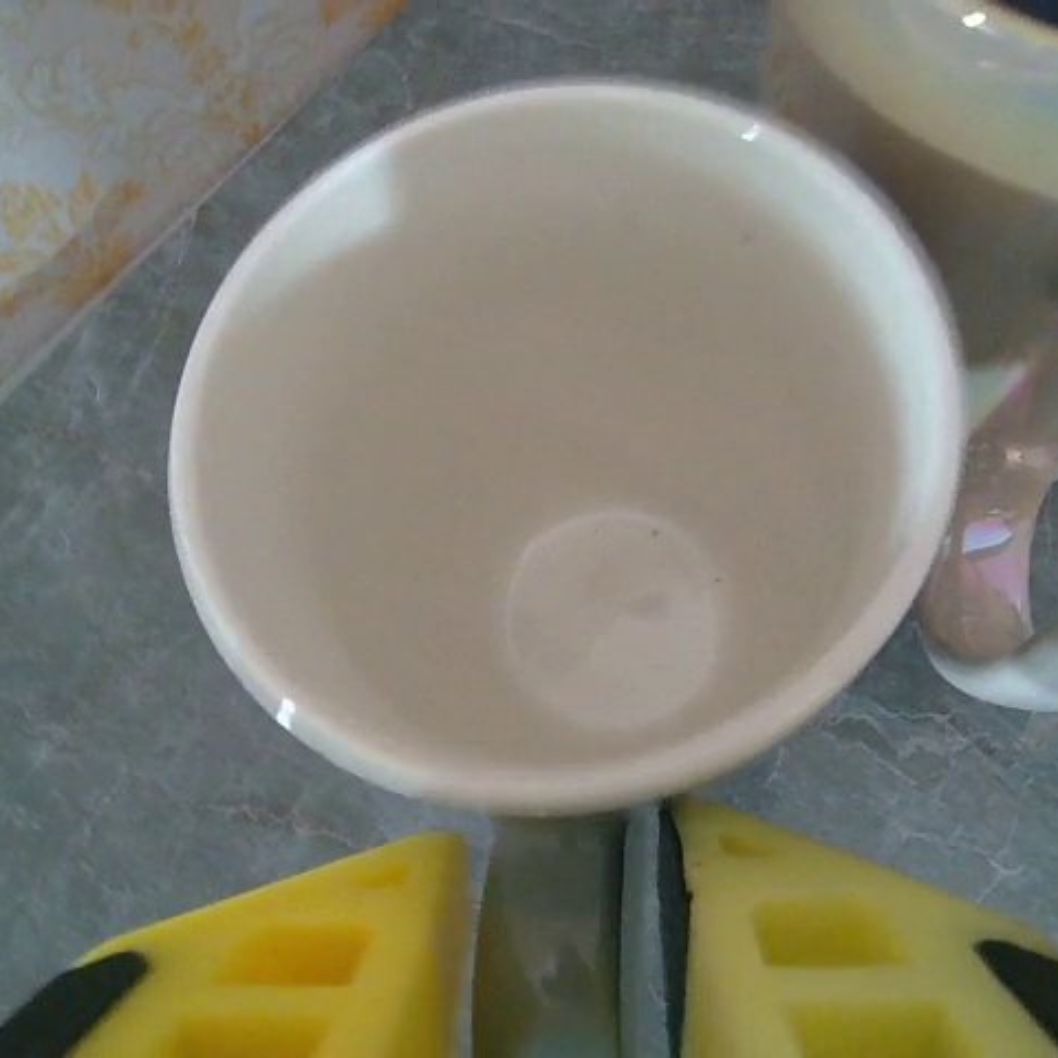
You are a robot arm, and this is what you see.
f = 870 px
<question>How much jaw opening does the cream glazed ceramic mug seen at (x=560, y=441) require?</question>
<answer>Approx. 0.074 m</answer>
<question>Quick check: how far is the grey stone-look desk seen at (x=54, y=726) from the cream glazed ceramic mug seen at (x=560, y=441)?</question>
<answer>Approx. 0.146 m</answer>
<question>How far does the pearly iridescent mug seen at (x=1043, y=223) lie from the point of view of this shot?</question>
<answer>Approx. 0.090 m</answer>
